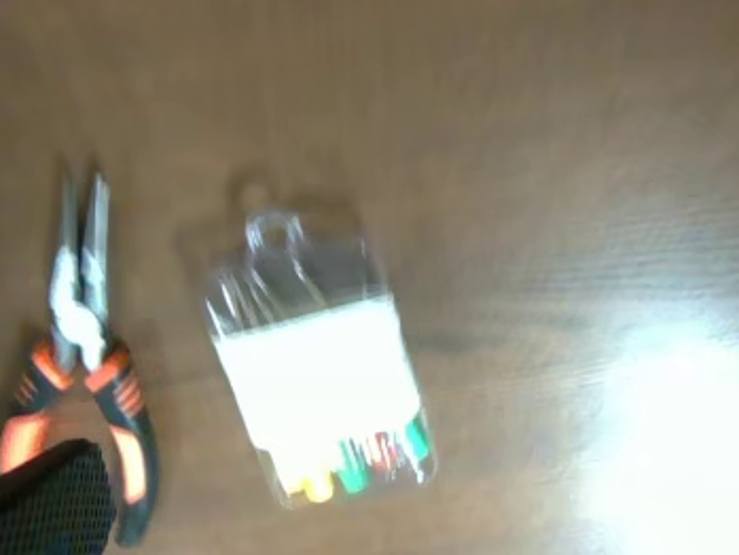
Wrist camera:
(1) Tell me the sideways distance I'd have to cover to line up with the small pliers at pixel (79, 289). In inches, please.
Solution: left 5.5
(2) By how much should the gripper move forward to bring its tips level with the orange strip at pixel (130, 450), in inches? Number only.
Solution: 5.8
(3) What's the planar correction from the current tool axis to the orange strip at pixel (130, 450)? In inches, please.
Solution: left 4.9 / down 5.3
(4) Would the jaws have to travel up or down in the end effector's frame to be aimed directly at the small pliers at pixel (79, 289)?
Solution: down
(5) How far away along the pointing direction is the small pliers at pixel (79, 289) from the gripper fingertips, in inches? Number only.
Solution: 6.5
